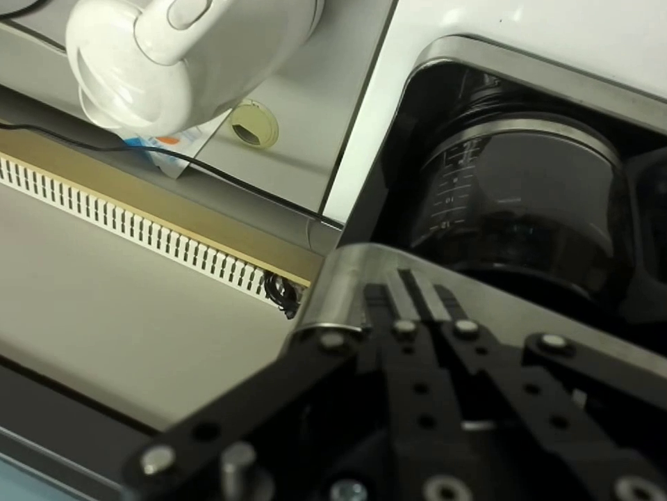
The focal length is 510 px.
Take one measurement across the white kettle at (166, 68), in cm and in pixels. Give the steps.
True size ≈ 16.8 cm
Edge pixels: (70, 68), (276, 68)
Apparent size = 276 - 70 = 206 px
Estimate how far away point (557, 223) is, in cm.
24.6
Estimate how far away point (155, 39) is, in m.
0.34
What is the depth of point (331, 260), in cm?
20.3
